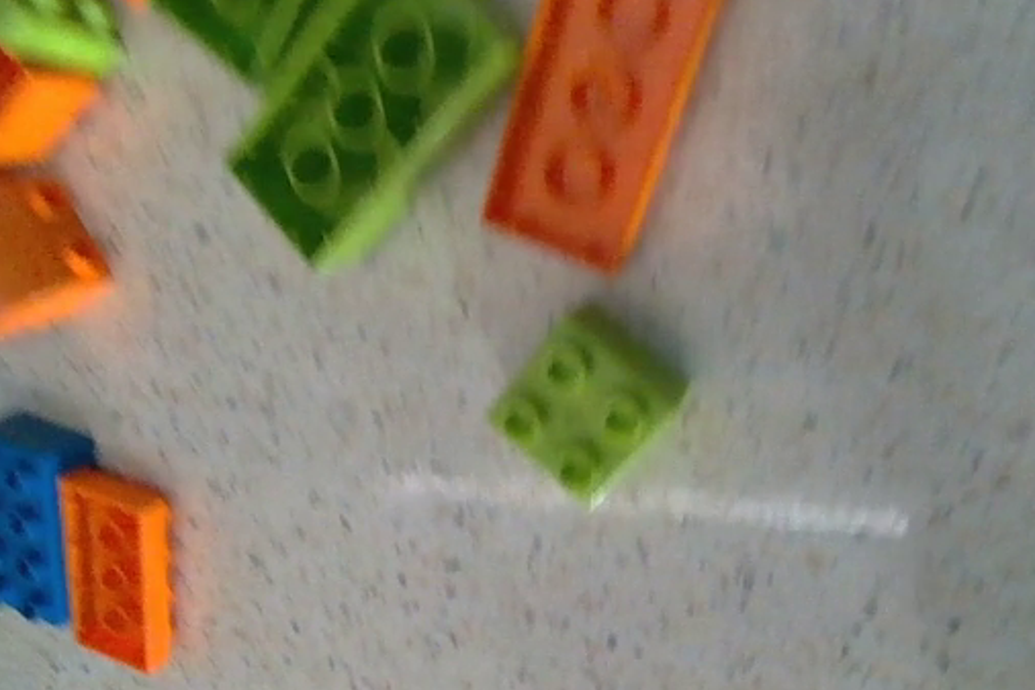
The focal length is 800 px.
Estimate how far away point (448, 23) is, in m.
0.152
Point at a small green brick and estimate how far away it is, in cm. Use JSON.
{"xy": [590, 400], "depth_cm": 16.9}
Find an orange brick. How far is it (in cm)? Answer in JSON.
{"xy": [610, 91], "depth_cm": 15.5}
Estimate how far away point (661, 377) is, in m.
0.174
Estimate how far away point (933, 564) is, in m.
0.178
